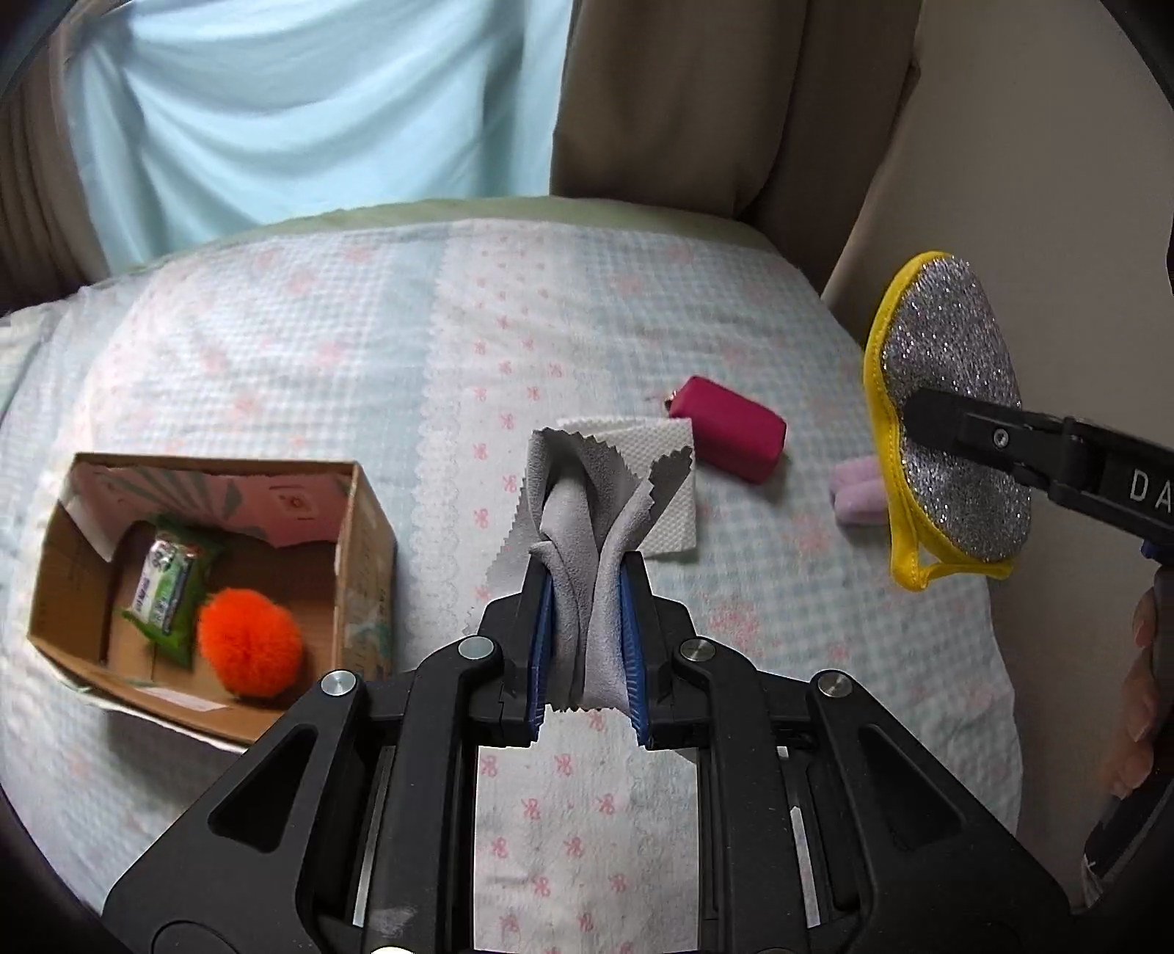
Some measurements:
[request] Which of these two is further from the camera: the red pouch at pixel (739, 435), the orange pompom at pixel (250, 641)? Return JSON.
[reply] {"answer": "red pouch"}
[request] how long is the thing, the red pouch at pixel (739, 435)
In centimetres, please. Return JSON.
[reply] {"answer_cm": 10.4}
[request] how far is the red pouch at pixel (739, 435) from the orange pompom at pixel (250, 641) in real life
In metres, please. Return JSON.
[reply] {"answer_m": 0.389}
